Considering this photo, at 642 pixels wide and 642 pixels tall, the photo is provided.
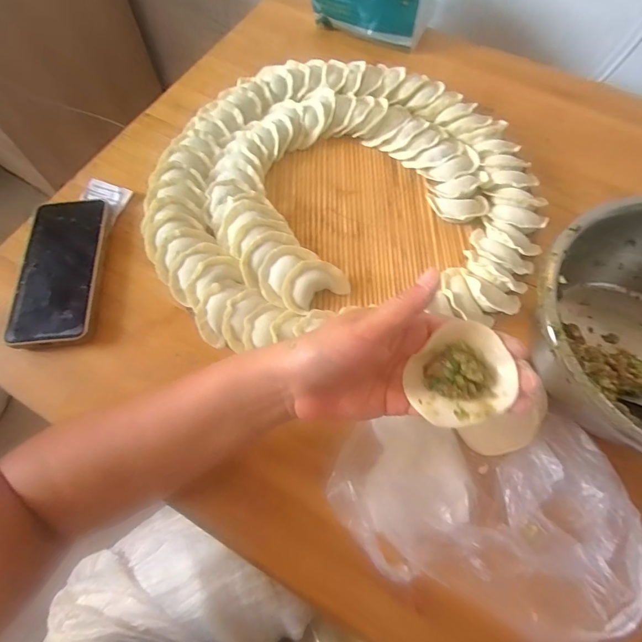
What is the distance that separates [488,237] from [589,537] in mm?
266

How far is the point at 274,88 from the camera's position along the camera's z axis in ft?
1.56

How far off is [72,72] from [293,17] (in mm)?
656

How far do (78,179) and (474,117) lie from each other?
462mm

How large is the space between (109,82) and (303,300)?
1023 mm

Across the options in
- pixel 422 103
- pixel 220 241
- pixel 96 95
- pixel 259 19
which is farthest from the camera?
pixel 96 95

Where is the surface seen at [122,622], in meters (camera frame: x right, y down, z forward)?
(-0.194, 0.296, 0.385)

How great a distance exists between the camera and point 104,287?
39.1 cm

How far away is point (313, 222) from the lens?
0.41m

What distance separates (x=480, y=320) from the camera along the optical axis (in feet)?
1.19

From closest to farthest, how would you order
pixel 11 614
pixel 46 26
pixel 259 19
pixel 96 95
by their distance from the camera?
1. pixel 11 614
2. pixel 259 19
3. pixel 46 26
4. pixel 96 95

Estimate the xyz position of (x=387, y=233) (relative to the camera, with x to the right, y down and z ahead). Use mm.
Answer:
(69, -91, 409)

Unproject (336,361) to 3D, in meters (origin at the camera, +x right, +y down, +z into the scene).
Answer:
(0.009, 0.023, 0.226)

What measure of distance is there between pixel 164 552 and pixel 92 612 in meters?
0.09

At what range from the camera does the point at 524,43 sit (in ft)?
1.84

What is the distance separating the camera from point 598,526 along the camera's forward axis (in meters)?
0.29

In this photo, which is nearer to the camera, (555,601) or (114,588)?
(555,601)

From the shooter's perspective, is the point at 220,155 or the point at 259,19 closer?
the point at 220,155

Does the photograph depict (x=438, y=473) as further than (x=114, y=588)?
No

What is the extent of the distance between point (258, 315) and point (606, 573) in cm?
32.3

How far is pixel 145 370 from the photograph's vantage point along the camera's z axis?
15.30 inches

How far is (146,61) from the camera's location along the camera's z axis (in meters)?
1.05

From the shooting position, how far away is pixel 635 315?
393mm
